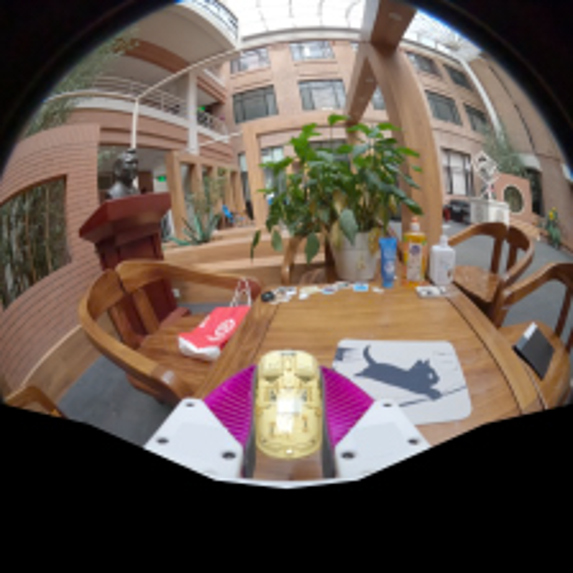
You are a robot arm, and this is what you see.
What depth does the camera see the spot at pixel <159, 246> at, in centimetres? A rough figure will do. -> 154 cm
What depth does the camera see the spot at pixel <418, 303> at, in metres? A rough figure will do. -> 0.55 m
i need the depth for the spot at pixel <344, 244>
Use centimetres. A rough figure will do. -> 104 cm
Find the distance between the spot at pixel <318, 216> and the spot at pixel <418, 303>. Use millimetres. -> 628 mm
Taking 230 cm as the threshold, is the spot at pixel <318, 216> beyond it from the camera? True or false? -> false
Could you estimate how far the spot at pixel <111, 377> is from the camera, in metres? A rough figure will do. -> 1.09 m
